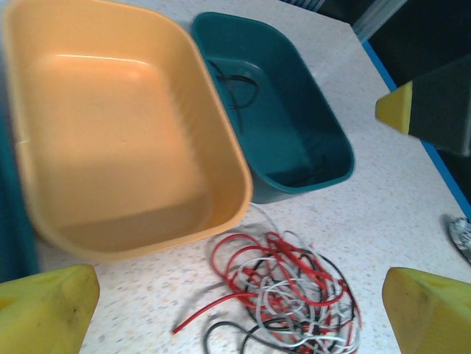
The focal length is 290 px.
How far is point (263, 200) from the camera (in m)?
0.30
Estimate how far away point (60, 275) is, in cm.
8.1
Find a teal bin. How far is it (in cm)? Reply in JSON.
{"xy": [293, 141], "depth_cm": 40.2}
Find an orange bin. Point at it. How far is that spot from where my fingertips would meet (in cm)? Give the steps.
Where the fingertips would meet: at (239, 282), depth ≈ 9.3 cm
Orange bin: at (133, 167), depth ≈ 27.5 cm
Forward = object depth − fingertip depth = 27.5 − 9.3 = 18.2 cm
Right of the fingertips ≈ -9.9 cm
Down from the fingertips ≈ -4.3 cm
Straight-line distance = √(forward² + right² + down²) = √(18.2² + (-9.9)² + (-4.3)²) = 21.2 cm
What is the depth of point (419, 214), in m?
0.48
